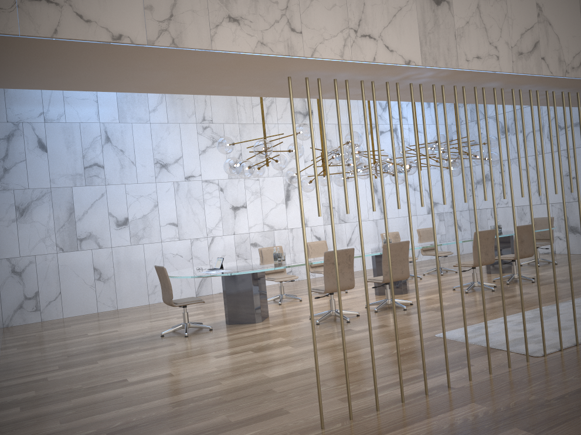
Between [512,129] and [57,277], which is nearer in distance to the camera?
[57,277]

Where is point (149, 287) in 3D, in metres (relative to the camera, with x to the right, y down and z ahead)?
(-2.89, 1.43, 10.70)

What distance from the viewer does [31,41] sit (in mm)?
2669

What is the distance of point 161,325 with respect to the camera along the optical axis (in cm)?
818

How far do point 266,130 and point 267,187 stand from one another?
4.41ft

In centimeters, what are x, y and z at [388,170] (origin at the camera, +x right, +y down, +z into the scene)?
(161, -78, 850)

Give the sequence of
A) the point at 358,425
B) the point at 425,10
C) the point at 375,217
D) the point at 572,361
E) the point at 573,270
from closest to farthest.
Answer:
the point at 358,425, the point at 425,10, the point at 572,361, the point at 573,270, the point at 375,217

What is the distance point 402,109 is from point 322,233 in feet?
14.0

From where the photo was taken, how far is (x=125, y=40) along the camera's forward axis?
9.24 ft

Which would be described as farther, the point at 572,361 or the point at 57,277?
the point at 57,277

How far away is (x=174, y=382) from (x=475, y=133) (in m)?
12.2

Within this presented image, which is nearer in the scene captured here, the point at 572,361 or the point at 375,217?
the point at 572,361

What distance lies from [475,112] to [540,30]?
35.1 feet

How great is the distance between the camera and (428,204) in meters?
14.4

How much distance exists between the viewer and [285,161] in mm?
8731

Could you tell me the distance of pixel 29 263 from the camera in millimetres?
9678

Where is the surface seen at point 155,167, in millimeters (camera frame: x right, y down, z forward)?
(-2827, -1040, 10871)

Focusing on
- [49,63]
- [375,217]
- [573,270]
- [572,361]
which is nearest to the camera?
[49,63]

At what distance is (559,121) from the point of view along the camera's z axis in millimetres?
12463

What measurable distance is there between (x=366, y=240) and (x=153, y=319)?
20.7 feet

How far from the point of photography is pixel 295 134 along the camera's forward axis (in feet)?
11.8

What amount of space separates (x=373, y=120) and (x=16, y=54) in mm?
11514

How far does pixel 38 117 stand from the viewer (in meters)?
9.88
